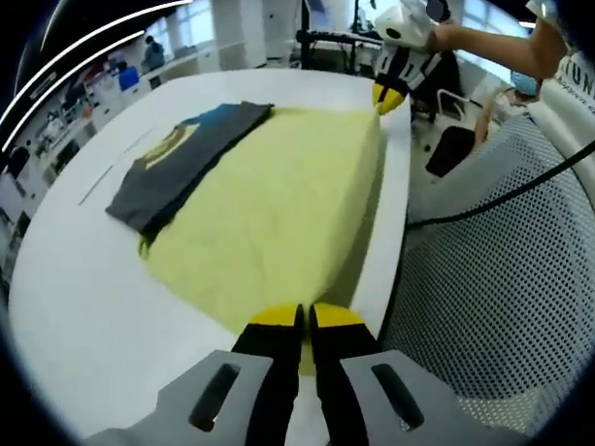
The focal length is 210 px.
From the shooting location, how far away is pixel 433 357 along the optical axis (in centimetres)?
9.7

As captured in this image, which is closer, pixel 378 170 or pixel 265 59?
pixel 378 170

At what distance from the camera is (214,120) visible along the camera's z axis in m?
0.34

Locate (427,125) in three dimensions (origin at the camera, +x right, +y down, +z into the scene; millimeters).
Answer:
(1279, -957, 1567)

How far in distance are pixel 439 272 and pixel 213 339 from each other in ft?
0.64

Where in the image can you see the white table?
(92, 299)

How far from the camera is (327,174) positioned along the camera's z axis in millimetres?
239

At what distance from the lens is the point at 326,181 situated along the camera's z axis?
23.2cm

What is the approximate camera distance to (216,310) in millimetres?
159

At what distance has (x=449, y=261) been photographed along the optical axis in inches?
5.05

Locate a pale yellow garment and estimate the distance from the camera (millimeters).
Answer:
(277, 211), 215 millimeters

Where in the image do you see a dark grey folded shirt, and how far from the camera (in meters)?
[184, 163], 0.275 meters

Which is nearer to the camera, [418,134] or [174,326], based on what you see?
[174,326]

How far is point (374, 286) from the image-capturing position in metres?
0.17

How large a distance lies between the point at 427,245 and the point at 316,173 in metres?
0.15

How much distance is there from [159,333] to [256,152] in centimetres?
25.7

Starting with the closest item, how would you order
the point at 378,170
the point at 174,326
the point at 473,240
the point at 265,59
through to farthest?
the point at 473,240 < the point at 174,326 < the point at 378,170 < the point at 265,59

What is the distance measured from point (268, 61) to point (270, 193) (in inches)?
182.05

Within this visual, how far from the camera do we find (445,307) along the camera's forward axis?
0.366 ft

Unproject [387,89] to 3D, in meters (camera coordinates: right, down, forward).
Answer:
(0.134, -0.200, 0.240)
